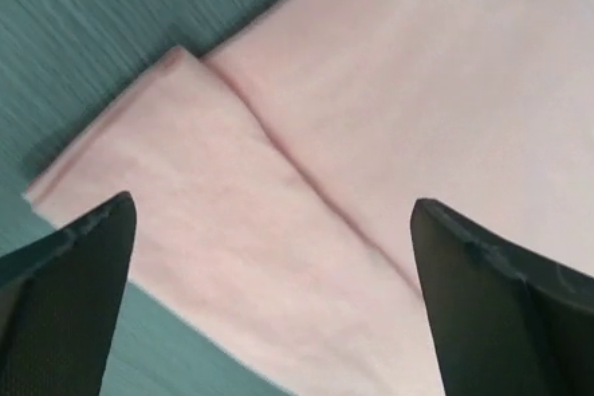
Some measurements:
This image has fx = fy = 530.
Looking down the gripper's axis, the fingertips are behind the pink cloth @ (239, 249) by 5.3 cm.
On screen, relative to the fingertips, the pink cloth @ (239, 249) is lower.
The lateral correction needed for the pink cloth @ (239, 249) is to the left.
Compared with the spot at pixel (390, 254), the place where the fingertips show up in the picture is higher.
